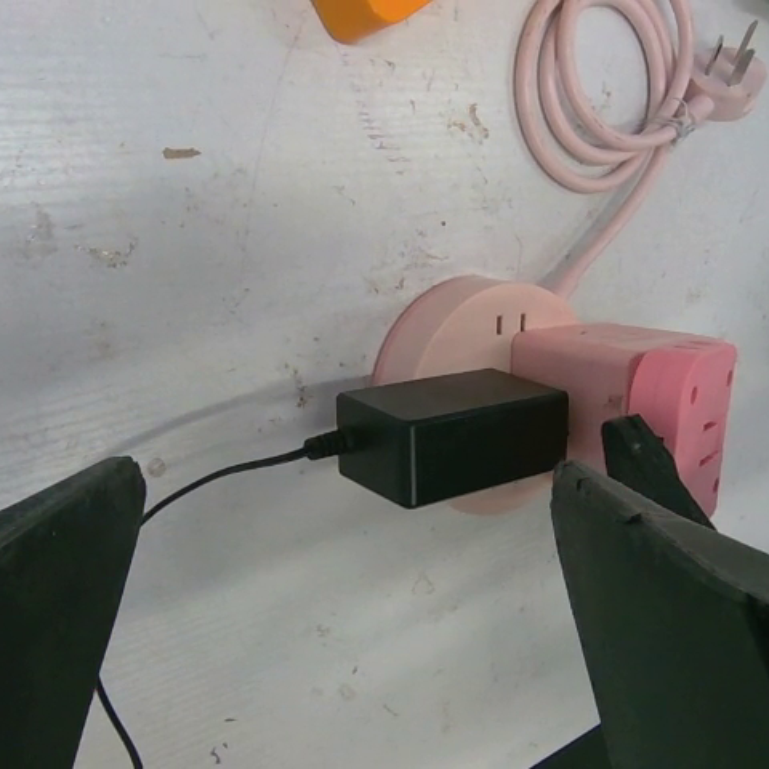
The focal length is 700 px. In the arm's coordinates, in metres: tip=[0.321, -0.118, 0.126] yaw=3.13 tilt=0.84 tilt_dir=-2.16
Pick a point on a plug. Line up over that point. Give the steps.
Plug: pixel (452, 434)
Spot straight below the gripper: (184, 380)
Error right in the picture ≈ 0.064 m
Error up in the picture ≈ -0.011 m
Picture right, in the arm's axes = (cos(yaw), sin(yaw)) = (cos(3.13), sin(3.13)) = (-1.000, 0.012)
Picture up, in the arm's axes = (-sin(yaw), cos(yaw)) = (-0.012, -1.000)
Move = error right × picture right + error up × picture up = 0.064 × (-1.000, 0.012) + (-0.011) × (-0.012, -1.000) = (-0.064, 0.012) m
Target = tip + move = (0.321, -0.118) + (-0.064, 0.012) = (0.257, -0.106) m
Distance to move = √((-0.064)² + 0.012²) = 0.065 m
Lined up before the move (within 0.02 m)? 0.065 ≥ 0.02, so no
